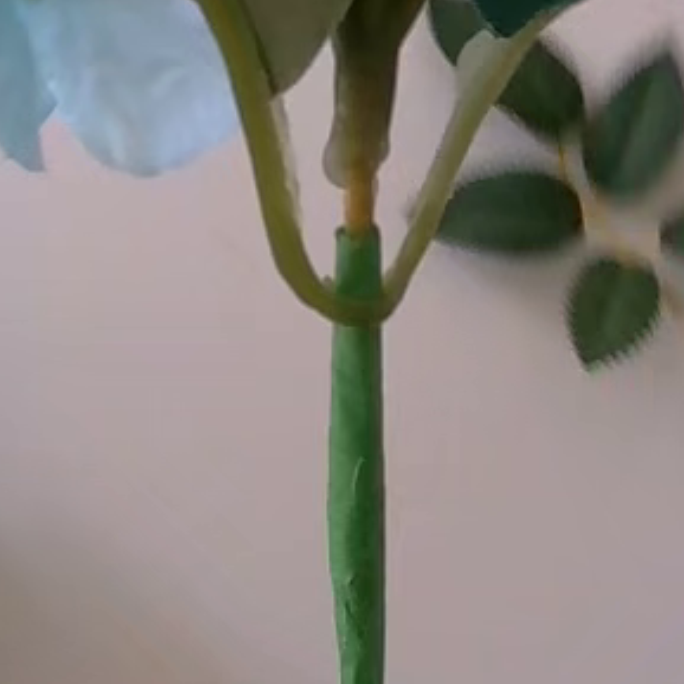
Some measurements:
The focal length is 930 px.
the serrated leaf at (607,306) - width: 3.1 cm
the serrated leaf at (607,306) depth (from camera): 31.8 cm
